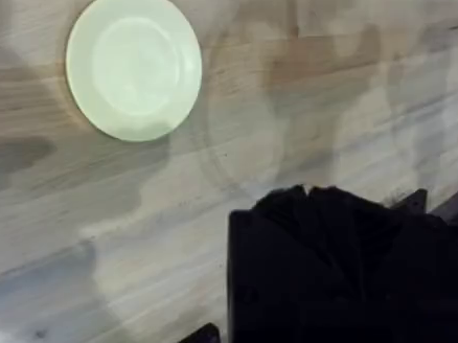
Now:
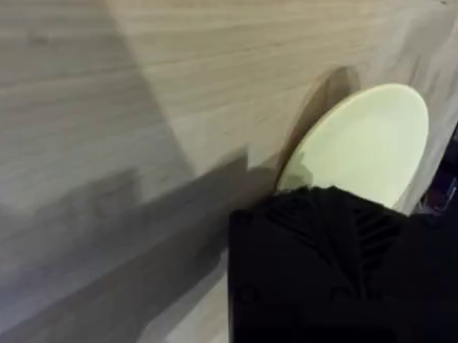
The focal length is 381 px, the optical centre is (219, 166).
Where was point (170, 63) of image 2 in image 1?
out of view
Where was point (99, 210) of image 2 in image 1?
out of view
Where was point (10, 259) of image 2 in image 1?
out of view
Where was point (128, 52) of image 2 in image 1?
out of view
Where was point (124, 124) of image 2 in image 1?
out of view
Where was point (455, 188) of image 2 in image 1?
out of view
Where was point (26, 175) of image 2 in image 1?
out of view
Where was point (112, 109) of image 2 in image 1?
out of view
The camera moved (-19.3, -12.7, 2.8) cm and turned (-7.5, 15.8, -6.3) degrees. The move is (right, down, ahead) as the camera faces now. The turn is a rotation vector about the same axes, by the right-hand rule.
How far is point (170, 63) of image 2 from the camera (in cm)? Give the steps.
Match in image 1: out of view, so can't triangulate
Depth by eye ≈ 10.5 cm
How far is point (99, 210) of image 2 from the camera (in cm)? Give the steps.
Match in image 1: out of view, so can't triangulate
Depth by eye ≈ 10.5 cm
